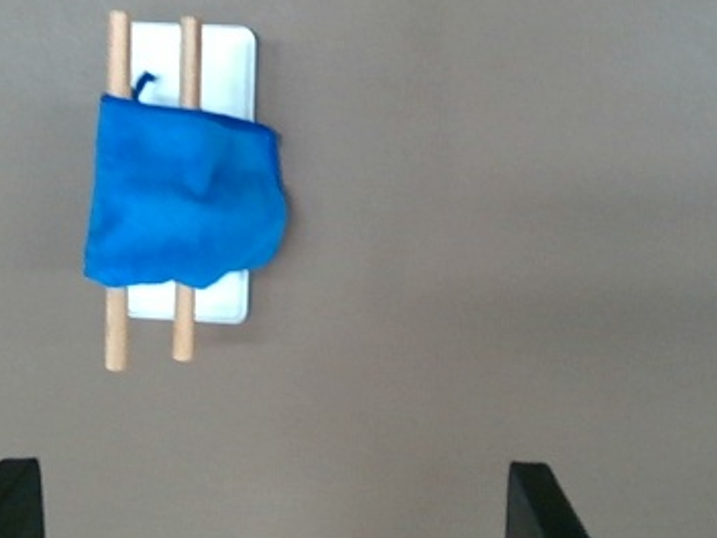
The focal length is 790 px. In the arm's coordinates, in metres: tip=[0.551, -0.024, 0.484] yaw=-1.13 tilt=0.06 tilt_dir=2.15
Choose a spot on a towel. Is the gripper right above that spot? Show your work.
Towel: at (184, 198)
Spot straight below the gripper: (345, 231)
Gap right in the picture ~ -0.105 m
Gap up in the picture ~ 0.037 m
Picture right, in the arm's axes = (cos(yaw), sin(yaw)) = (cos(-1.13), sin(-1.13)) = (0.427, -0.904)
Picture up, in the arm's axes = (-sin(yaw), cos(yaw)) = (0.904, 0.427)
Move = gap right * picture right + gap up * picture up = -0.105 * (0.427, -0.904) + 0.037 * (0.904, 0.427) = (-0.011, 0.111) m
Target = tip + move = (0.551, -0.024) + (-0.011, 0.111) = (0.540, 0.087) m
Length of the move = sqrt((-0.011)**2 + 0.111**2) = 0.112 m
Lined up (within 0.02 m)? 0.112 >= 0.02, so no
